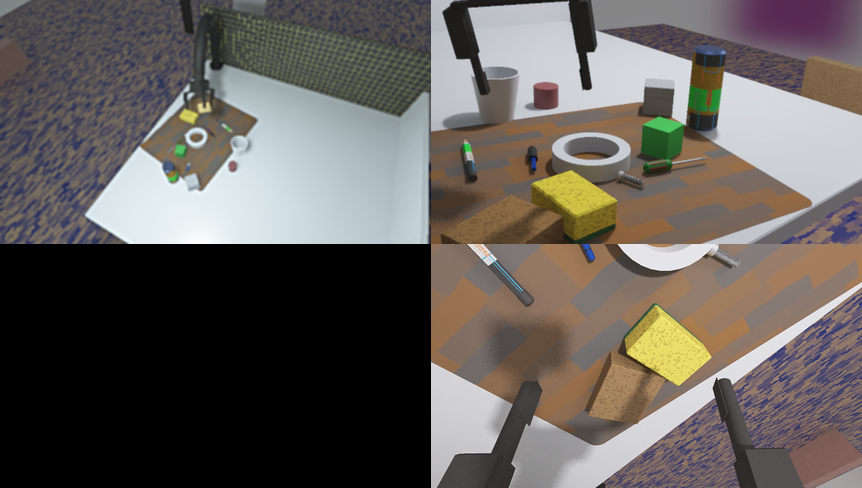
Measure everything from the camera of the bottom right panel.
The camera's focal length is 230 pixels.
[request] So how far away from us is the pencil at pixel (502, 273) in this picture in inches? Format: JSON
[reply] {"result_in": 7.8}
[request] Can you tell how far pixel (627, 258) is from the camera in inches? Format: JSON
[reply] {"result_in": 8.6}
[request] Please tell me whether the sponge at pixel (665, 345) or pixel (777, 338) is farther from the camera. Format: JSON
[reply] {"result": "pixel (777, 338)"}
